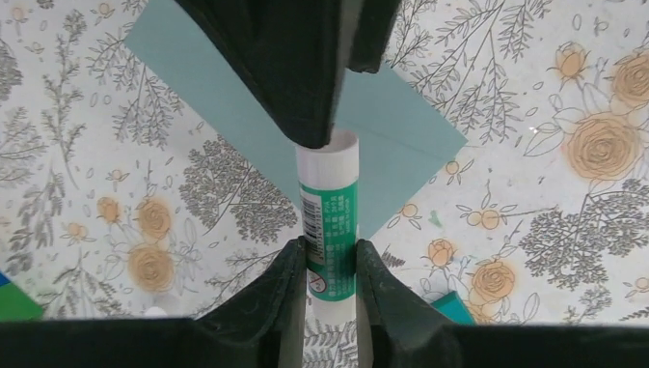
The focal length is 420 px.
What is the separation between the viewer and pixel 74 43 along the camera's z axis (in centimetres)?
30.6

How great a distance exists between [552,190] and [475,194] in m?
0.046

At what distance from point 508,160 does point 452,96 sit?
54 mm

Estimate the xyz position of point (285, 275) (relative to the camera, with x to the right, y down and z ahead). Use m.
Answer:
(-0.010, 0.023, 0.103)

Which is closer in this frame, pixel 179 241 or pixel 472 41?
pixel 472 41

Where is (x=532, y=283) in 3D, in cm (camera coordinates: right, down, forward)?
(13.7, 6.5, 26.5)

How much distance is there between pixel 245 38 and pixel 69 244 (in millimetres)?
315

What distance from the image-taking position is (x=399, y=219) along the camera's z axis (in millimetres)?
277

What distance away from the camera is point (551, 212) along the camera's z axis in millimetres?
256

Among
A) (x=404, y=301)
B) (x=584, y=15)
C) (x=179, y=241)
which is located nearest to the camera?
(x=404, y=301)

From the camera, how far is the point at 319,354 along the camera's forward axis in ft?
1.010

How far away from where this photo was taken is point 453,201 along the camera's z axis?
267 millimetres

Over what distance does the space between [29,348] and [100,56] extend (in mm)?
321

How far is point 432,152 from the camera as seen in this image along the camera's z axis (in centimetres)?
26.3

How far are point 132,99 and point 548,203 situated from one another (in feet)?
0.960

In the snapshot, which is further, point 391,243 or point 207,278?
point 207,278

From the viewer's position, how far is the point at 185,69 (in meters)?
0.291

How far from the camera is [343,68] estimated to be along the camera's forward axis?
0.102m

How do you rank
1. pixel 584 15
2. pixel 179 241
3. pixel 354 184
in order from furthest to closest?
1. pixel 179 241
2. pixel 584 15
3. pixel 354 184

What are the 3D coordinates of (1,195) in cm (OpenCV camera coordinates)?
(-26.5, 1.0, 34.5)

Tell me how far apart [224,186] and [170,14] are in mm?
122

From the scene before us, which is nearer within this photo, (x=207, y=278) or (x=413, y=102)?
(x=413, y=102)

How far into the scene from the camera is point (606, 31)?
0.763ft
